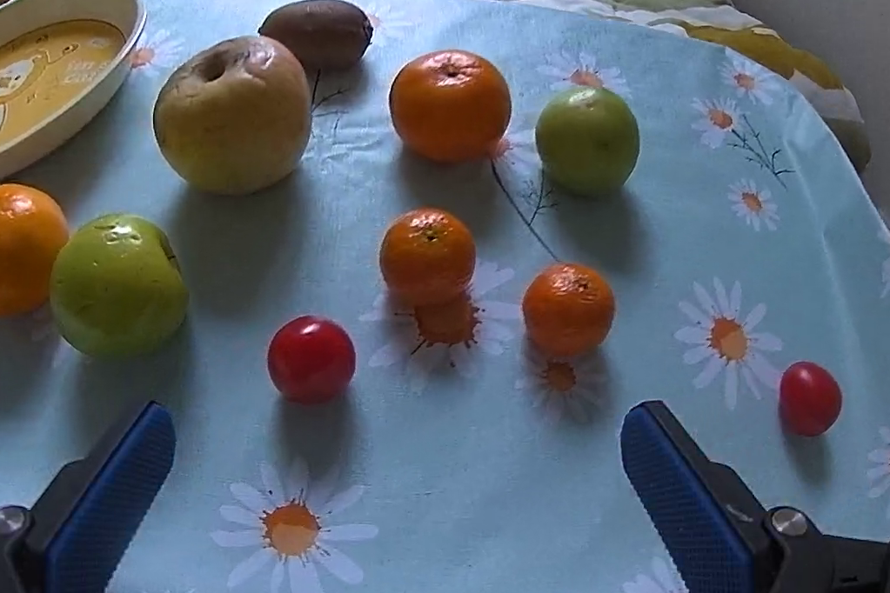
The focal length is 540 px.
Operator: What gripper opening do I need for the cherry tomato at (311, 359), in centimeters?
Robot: Looks like 3.0 centimeters.
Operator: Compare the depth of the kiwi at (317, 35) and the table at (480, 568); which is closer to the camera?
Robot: It's the table.
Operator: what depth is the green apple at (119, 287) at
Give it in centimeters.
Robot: Around 16.1 centimeters.
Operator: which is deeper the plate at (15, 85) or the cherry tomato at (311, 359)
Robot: The plate.
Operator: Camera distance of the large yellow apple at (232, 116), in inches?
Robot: Approximately 7.7 inches.
